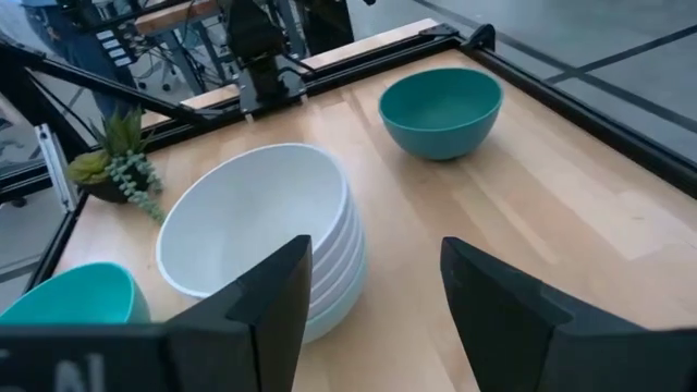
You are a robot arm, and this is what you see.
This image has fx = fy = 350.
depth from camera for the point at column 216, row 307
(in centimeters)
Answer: Maybe 6.2 cm.
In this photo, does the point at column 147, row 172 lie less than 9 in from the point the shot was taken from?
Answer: No.
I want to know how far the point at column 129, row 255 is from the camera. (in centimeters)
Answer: Maybe 45.9 cm.
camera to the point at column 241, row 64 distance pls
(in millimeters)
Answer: About 600 mm from the camera.
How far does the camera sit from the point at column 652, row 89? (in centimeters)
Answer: 189.1 cm, roughly.
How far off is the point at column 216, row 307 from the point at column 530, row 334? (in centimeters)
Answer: Straight line: 5.8 cm.
